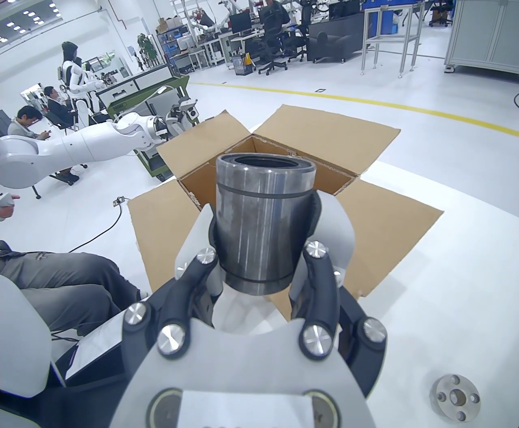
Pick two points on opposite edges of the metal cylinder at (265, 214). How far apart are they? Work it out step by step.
True span ≈ 7.8 cm
Opposite edges: (265, 154), (265, 294)
Apparent span = 294 - 154 = 140 px
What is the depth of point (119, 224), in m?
1.715
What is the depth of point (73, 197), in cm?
234.5
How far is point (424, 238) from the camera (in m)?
0.368
